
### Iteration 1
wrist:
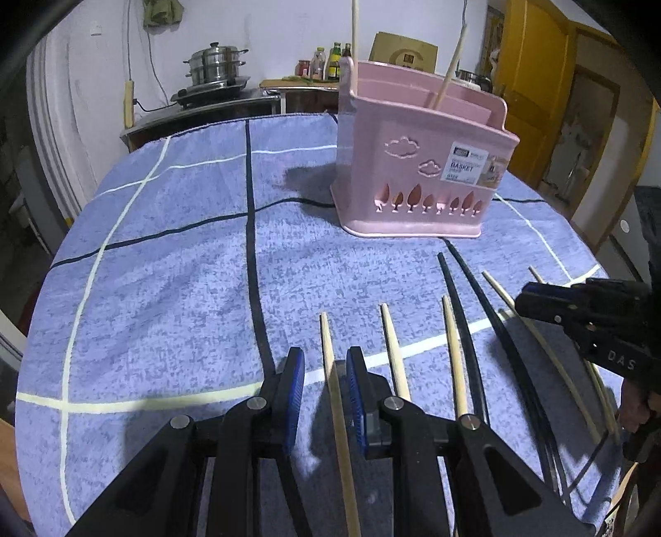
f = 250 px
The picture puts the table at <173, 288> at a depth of six inches.
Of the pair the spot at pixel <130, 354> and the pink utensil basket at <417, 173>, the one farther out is the pink utensil basket at <417, 173>.

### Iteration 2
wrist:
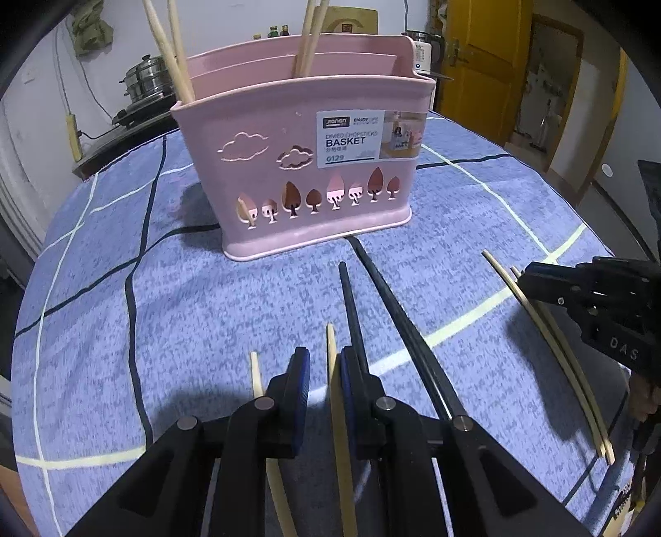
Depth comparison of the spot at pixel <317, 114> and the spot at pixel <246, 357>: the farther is the spot at pixel <246, 357>.
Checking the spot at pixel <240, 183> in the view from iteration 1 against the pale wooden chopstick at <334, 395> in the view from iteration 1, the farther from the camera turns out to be the spot at pixel <240, 183> in the view from iteration 1.
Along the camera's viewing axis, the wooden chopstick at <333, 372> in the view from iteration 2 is five inches out.
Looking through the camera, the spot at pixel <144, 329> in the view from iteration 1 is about five inches away.
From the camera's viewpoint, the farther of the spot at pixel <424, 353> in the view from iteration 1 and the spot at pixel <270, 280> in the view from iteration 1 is the spot at pixel <270, 280> in the view from iteration 1.
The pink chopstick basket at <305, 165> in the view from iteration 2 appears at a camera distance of five inches.
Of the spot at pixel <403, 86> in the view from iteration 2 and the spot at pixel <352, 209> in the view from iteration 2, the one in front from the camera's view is the spot at pixel <403, 86> in the view from iteration 2.
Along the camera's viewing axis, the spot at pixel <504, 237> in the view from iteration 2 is seven inches out.
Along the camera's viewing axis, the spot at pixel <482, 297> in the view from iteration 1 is seven inches out.
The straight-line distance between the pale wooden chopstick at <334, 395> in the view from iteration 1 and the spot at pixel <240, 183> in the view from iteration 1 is nine inches.
